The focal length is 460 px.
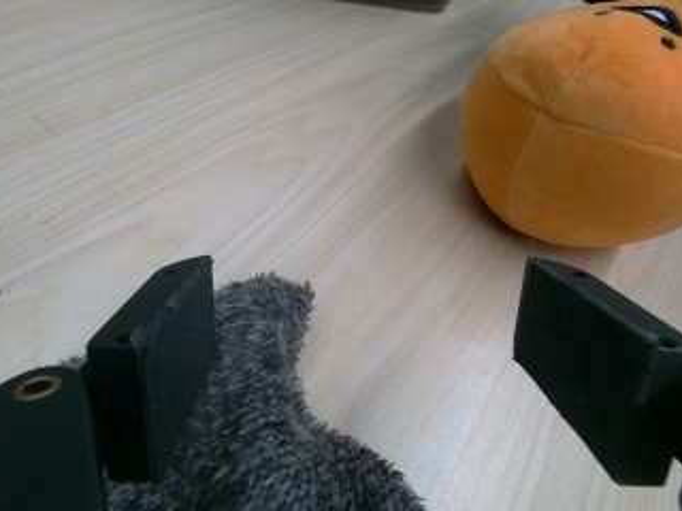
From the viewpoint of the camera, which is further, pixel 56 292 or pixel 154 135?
pixel 154 135

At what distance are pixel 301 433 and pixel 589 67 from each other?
0.159 m

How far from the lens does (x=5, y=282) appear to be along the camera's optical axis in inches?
6.18

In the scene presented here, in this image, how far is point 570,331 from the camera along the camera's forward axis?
86 millimetres

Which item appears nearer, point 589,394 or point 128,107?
point 589,394

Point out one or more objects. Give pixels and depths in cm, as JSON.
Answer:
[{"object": "plush", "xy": [608, 128], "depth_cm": 17.0}, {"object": "cloth", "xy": [282, 448], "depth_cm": 10.5}]

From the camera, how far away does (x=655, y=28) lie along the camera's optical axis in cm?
17.0

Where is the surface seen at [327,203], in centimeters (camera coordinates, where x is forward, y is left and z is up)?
(22.1, 0.7, 2.5)

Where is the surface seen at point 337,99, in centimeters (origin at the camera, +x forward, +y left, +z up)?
(27.5, 0.2, 9.3)

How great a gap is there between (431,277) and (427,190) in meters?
0.057

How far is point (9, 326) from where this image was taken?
0.486 ft

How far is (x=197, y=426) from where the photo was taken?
0.107 m

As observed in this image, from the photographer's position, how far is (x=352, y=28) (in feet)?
1.092

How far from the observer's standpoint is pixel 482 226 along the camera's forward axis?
9.38 inches

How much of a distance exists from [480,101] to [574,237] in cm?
7.3

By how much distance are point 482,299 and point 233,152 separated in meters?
0.136

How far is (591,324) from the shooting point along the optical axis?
8.1 centimetres

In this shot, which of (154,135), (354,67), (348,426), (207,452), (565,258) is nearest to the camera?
(207,452)
